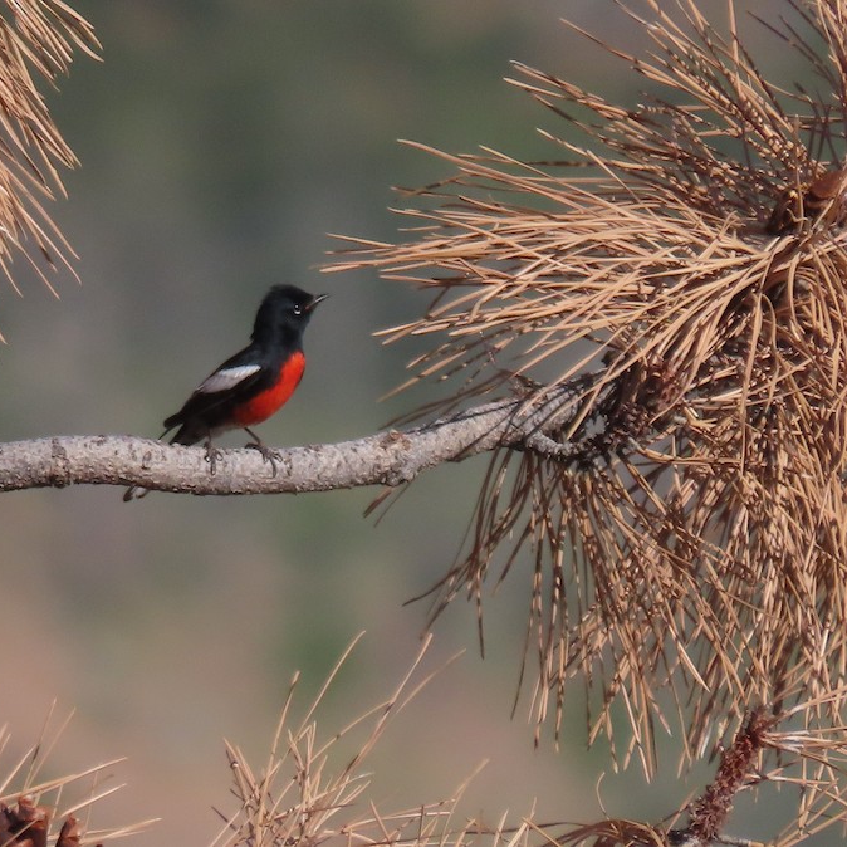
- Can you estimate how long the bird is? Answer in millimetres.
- roughly 127 millimeters
